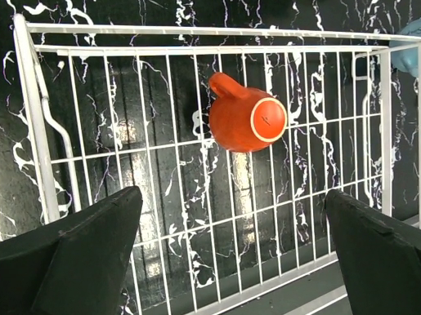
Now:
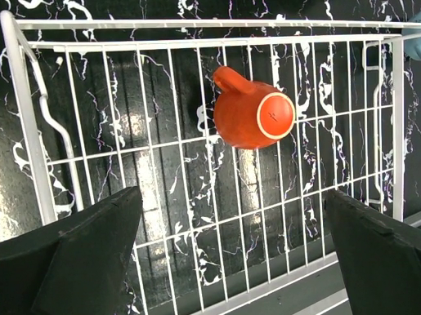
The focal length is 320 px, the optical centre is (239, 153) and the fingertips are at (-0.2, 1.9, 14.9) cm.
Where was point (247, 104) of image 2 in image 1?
[241, 108]
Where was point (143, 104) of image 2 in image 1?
[141, 107]
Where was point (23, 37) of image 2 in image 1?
[31, 40]
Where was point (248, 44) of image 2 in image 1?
[242, 52]
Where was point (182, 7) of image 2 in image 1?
[180, 17]
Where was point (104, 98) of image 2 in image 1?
[103, 101]
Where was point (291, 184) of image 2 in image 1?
[283, 189]
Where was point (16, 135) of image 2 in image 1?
[17, 135]
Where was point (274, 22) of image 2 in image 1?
[267, 31]
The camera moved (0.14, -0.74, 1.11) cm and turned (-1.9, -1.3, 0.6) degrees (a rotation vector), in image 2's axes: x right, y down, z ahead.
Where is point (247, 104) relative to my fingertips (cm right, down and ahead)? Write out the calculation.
In image 1: (241, 108)
Lens distortion: small
Corrected for the turn = (241, 108) rotated by (1.9, 1.3, -0.6) degrees = (248, 97)
Parallax in y = 97 − 104 = -7 px, too small to triangulate
Estimated depth ≈ 26.1 cm
Right of the camera = (x − centre x) × depth ÷ focal length = (247 − 239) × 26.1 ÷ 320 = 0.7 cm
Down from the camera = (y − centre y) × depth ÷ focal length = (104 − 153) × 26.1 ÷ 320 = -4.0 cm
Offset = (right, down, depth) − fingertips = (0.7, -4.0, 26.1) − (-0.2, 1.9, 14.9) = (0.9, -5.9, 11.2) cm
Is that point where the fingertips would close? no
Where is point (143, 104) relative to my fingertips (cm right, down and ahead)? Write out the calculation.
In image 1: (141, 107)
Lens distortion: small
Corrected for the turn = (141, 107) rotated by (1.9, 1.3, -0.6) degrees = (148, 97)
Parallax in y = 97 − 104 = -7 px, too small to triangulate
Estimated depth ≈ 30.6 cm
Right of the camera = (x − centre x) × depth ÷ focal length = (143 − 239) × 30.6 ÷ 320 = -9.2 cm
Down from the camera = (y − centre y) × depth ÷ focal length = (104 − 153) × 30.6 ÷ 320 = -4.7 cm
Offset = (right, down, depth) − fingertips = (-9.2, -4.7, 30.6) − (-0.2, 1.9, 14.9) = (-9.0, -6.6, 15.7) cm
Is that point where the fingertips would close? no
